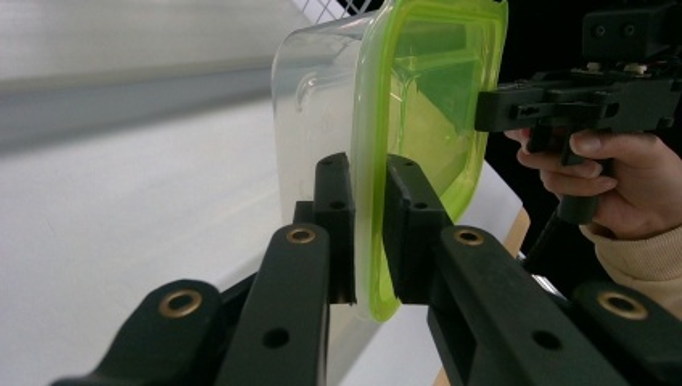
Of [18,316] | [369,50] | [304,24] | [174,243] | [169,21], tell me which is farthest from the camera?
[304,24]

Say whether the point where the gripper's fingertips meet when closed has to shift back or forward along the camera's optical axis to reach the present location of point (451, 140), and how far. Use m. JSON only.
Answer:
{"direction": "forward", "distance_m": 0.101}

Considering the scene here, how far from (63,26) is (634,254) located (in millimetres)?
453

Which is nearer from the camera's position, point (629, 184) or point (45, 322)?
point (45, 322)

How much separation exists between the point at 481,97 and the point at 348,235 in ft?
0.521

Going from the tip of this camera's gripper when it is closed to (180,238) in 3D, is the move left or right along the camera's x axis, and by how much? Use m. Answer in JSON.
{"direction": "left", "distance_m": 0.100}

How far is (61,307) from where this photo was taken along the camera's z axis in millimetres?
159

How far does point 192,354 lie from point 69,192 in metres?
0.190

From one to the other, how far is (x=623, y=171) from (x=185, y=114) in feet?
1.040

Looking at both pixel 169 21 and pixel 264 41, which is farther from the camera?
pixel 264 41

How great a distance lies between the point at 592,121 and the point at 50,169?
0.989 ft

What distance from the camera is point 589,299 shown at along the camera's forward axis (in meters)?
0.059

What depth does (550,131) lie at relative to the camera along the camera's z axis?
24.7 cm

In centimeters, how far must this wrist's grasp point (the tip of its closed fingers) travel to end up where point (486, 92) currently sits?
13.2

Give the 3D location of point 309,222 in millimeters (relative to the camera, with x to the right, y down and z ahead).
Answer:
(-8, 7, 87)

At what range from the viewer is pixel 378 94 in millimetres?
98

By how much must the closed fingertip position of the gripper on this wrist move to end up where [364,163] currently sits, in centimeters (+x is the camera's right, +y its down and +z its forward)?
(0.2, -0.4, -0.5)

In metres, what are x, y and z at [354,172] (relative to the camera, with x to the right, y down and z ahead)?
(0.004, -0.006, 0.105)

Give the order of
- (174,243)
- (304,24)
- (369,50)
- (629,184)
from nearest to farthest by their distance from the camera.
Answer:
1. (369,50)
2. (174,243)
3. (629,184)
4. (304,24)

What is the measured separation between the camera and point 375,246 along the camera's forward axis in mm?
110

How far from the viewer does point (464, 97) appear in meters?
0.202

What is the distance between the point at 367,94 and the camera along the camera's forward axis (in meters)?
0.098

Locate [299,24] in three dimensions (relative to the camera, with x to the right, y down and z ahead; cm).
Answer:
(-4.8, -19.5, 40.3)

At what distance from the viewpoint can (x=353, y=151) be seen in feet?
0.344

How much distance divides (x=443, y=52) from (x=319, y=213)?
13.8cm

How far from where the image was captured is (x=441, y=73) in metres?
0.185
